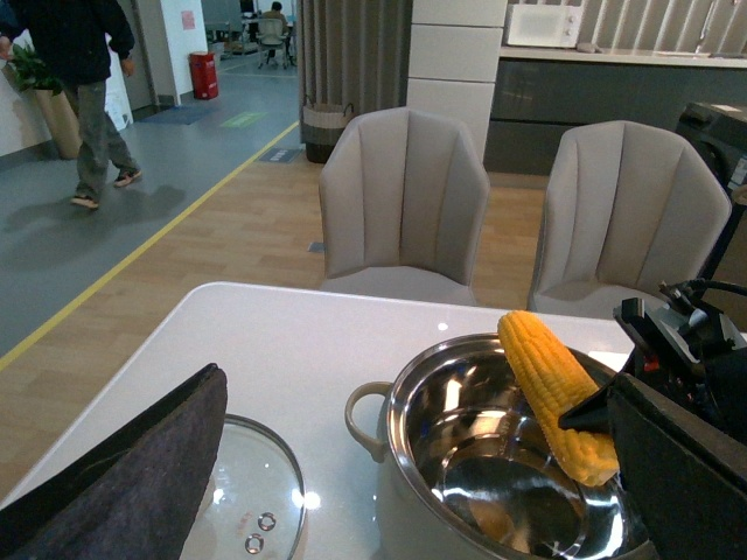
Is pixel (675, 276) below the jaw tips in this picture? no
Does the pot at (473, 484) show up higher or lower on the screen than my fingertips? lower
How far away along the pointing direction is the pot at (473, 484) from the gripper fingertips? 210 millimetres
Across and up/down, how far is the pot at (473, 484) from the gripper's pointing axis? 87 millimetres right, 313 millimetres down
